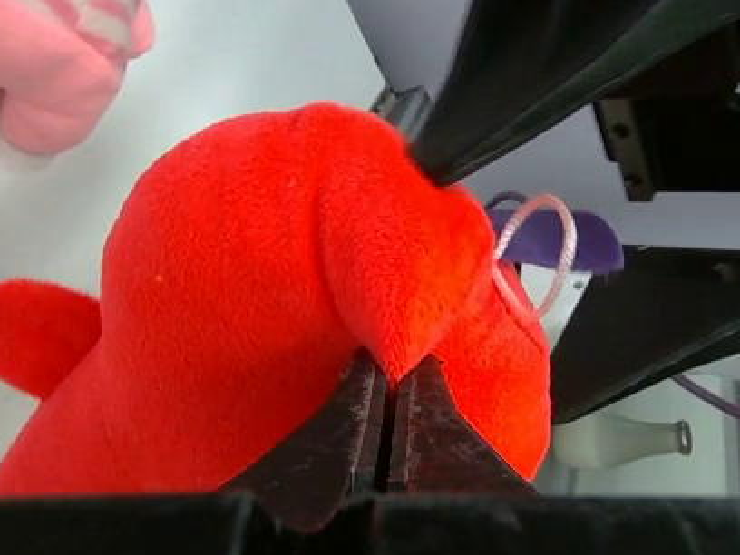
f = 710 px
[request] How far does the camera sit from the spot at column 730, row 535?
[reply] That's 3 centimeters.
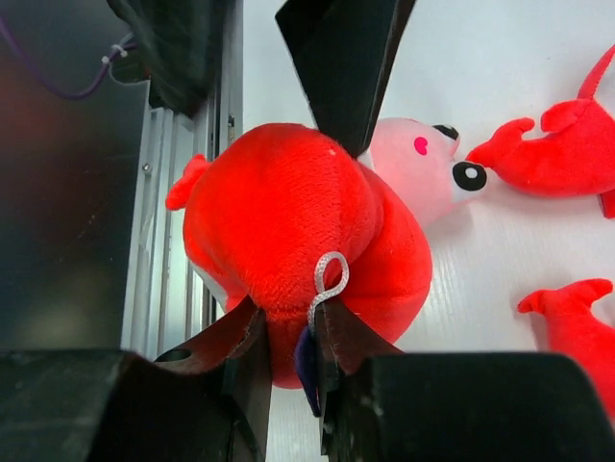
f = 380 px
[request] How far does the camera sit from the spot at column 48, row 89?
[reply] That's 53 centimeters.
